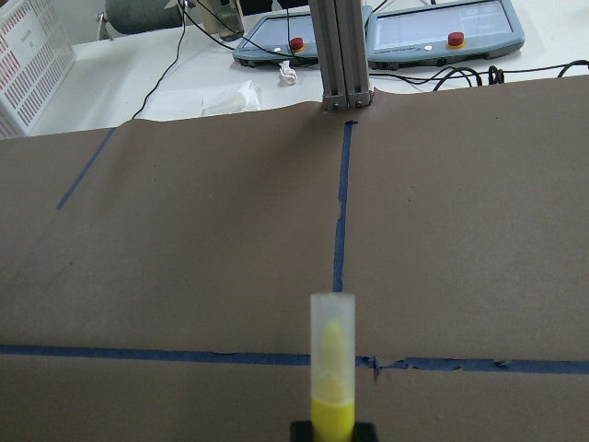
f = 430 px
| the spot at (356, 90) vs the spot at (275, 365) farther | the spot at (356, 90) |
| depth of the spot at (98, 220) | 55.6 centimetres |
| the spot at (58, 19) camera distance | 116.7 centimetres |
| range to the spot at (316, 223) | 47.2 centimetres |
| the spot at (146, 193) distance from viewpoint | 57.4 centimetres |
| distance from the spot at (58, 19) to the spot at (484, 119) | 117.1 centimetres |
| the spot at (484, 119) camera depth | 53.5 centimetres |
